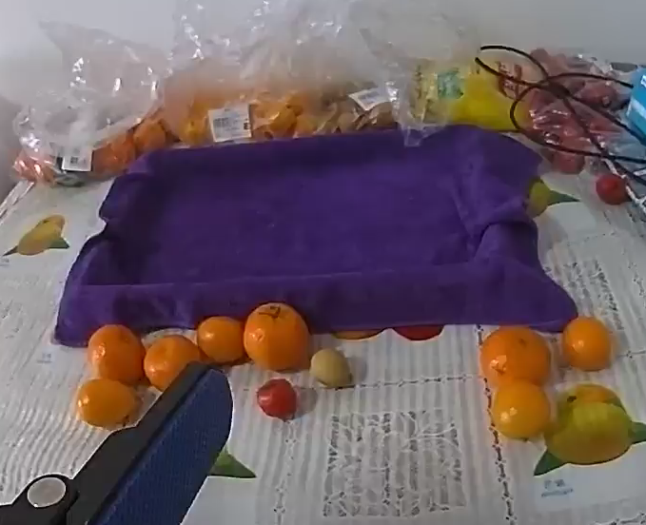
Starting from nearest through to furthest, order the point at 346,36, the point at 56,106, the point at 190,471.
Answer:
the point at 190,471 < the point at 346,36 < the point at 56,106

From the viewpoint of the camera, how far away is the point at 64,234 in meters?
0.569

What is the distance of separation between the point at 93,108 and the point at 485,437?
48.0cm

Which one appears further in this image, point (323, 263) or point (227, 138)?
point (227, 138)

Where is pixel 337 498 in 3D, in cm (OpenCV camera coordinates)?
(0.2, 12.9, 30.4)

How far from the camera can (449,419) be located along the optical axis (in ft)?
1.097

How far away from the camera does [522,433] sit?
0.300 metres

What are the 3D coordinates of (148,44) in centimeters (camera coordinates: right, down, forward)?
(-23.8, -26.9, 70.1)

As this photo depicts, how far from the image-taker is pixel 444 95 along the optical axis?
1.828ft

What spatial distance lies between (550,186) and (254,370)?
0.964 ft

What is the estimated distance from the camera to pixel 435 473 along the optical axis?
0.308 metres

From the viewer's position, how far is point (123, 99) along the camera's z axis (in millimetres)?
545

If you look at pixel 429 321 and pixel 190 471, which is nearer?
pixel 190 471

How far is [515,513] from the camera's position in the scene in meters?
0.274

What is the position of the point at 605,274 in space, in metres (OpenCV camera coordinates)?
(0.204, 0.011, 0.392)

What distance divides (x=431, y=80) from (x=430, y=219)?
17.6 cm

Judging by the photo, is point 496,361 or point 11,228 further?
point 11,228

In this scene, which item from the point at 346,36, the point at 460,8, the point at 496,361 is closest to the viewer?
the point at 496,361

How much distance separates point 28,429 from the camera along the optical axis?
0.382 meters

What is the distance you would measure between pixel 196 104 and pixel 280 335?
14.02 inches

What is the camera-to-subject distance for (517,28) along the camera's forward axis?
626 millimetres

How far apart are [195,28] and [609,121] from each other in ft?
1.271

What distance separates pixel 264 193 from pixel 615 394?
1.181ft
